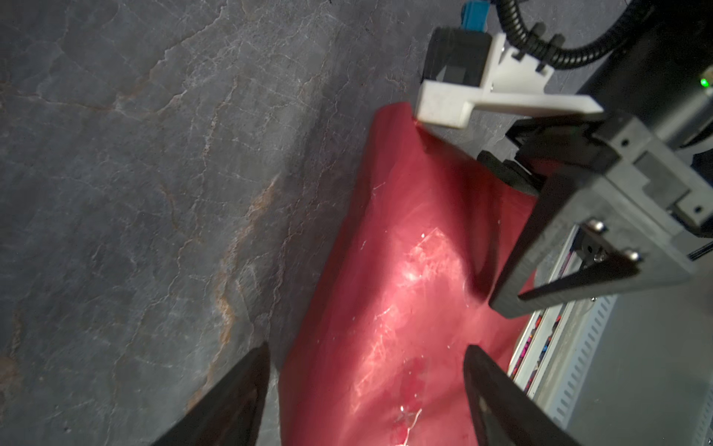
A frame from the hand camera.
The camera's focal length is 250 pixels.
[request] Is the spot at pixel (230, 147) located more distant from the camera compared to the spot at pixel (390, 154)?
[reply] yes
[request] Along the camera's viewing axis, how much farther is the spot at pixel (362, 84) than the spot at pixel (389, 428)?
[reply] 9.2cm
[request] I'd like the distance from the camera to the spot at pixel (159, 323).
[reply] 16.8cm
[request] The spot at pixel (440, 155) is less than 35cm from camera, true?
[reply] yes
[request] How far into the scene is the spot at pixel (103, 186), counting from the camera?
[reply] 15.8cm
